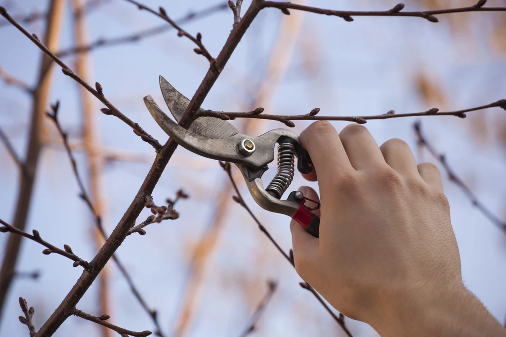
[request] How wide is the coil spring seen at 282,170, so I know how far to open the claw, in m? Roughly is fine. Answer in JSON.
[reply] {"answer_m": 0.01}
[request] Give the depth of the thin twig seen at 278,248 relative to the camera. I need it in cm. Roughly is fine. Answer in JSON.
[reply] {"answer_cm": 46}
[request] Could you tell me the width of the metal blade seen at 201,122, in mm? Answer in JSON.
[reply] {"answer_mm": 24}
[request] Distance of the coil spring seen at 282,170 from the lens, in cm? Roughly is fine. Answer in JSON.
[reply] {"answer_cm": 44}
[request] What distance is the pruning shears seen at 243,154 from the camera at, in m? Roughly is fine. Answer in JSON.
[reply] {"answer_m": 0.44}
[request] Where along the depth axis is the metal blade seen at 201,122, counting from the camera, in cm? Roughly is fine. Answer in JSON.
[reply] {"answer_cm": 42}
